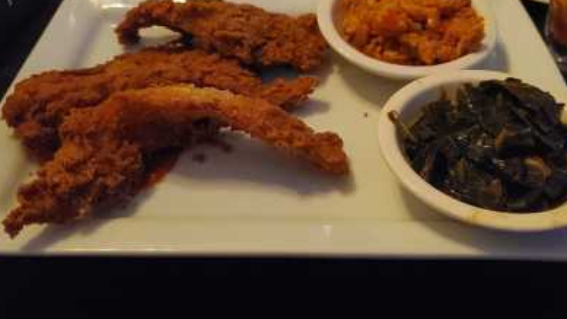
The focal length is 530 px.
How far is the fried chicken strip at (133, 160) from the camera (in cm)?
29.0
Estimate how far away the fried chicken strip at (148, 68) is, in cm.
32.7
